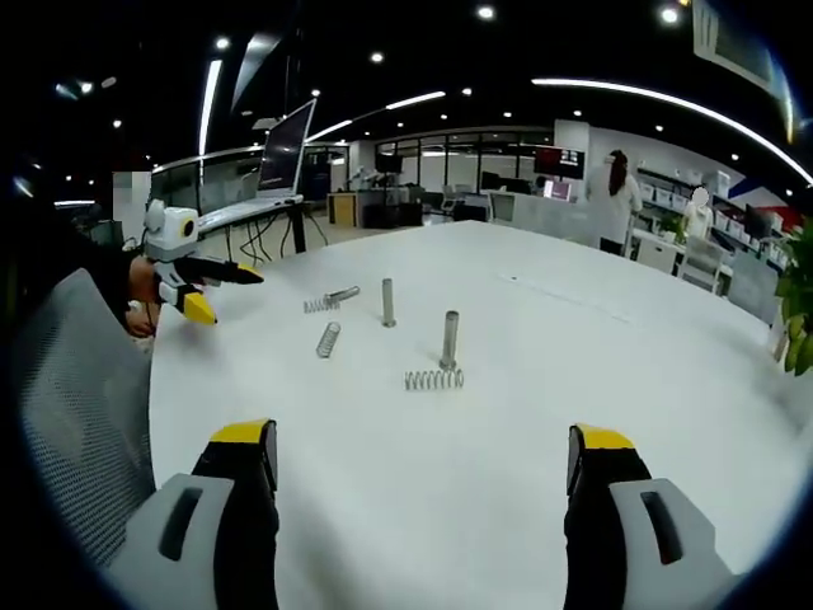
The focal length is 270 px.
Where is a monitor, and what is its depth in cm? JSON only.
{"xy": [281, 165], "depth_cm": 55.6}
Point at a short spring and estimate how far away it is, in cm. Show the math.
Location: (416, 380)
Endpoints: (405, 381), (464, 378)
Apparent size = sqrt((464 - 405)**2 + (381 - 378)**2) = 59 px
True size ~ 5.4 cm
Distance from the camera = focal length * true size / apparent size = 270 * 5.4 / 59 = 24.7 cm
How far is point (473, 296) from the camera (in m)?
0.41
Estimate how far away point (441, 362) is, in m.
0.27
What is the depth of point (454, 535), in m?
0.11
